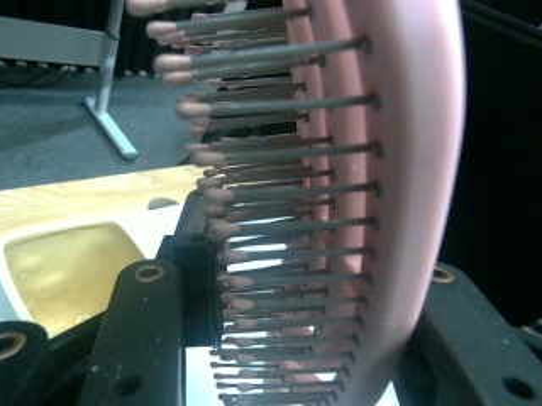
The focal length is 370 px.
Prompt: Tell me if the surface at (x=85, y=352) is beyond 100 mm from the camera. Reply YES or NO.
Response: NO

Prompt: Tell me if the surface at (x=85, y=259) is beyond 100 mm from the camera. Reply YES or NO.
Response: YES

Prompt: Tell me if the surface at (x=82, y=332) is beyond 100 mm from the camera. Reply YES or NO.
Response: NO

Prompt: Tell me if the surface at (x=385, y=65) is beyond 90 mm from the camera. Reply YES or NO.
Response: NO

